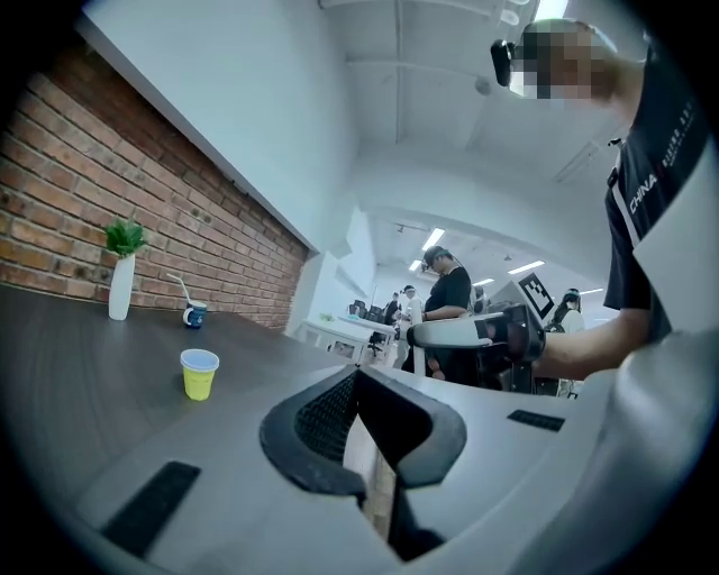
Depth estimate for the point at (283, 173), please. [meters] 0.866 meters
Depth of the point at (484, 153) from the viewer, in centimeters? 167.5 centimeters
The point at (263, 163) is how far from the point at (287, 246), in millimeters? 701 millimeters
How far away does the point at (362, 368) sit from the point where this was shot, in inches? 3.8 inches
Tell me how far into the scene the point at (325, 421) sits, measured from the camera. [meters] 0.071 meters
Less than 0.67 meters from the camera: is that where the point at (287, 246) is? nope
